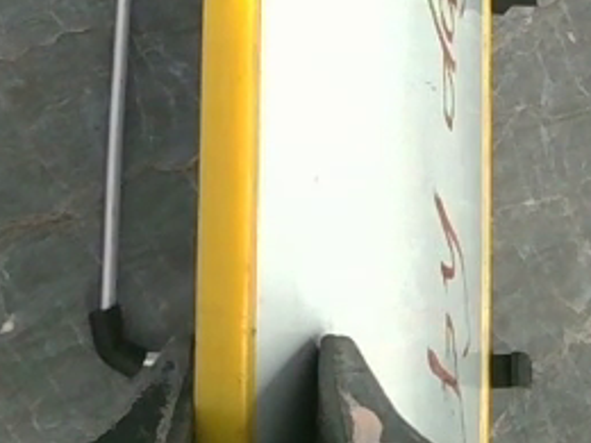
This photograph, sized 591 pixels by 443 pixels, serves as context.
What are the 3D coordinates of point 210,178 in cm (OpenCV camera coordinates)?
(-1.0, -0.5, 11.3)

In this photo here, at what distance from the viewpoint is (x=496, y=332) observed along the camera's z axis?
0.403 metres

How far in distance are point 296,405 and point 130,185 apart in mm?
230

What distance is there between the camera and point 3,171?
315 mm

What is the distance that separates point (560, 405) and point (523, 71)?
14.2 centimetres

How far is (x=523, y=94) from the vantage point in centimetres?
41.7

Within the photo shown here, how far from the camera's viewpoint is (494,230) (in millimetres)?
406

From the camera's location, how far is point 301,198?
0.131m

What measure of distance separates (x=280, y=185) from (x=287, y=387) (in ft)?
0.085

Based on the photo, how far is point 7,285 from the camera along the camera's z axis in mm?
313

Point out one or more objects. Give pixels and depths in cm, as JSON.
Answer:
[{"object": "metal handle", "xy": [119, 123], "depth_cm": 33.3}]

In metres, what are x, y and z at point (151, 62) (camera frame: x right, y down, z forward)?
(-0.050, -0.055, 0.341)

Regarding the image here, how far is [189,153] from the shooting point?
1.133 feet

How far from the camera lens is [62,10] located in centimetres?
32.7
